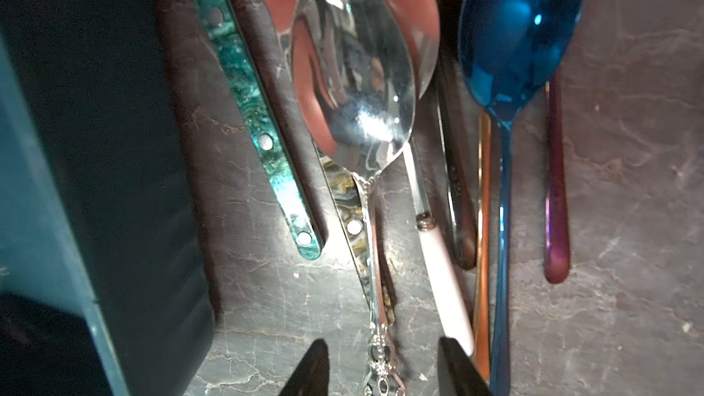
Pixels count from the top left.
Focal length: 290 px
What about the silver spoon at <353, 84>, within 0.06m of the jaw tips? No
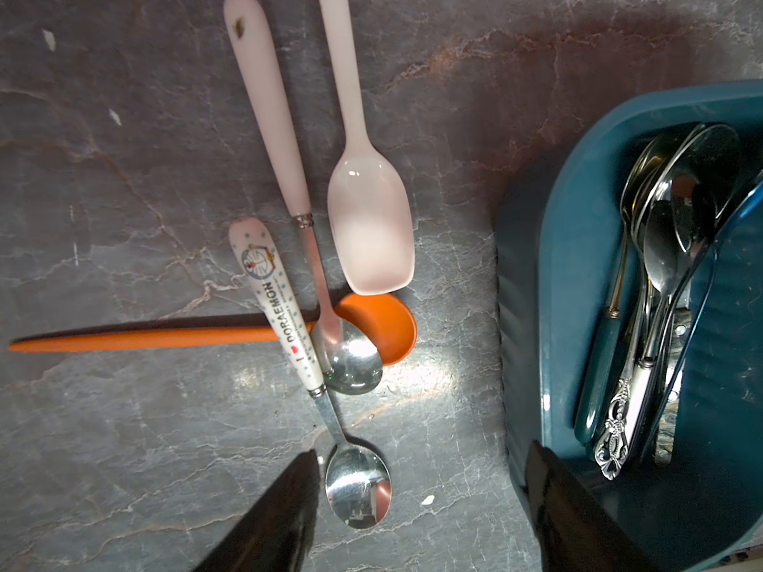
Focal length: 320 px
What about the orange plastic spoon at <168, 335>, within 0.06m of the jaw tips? No
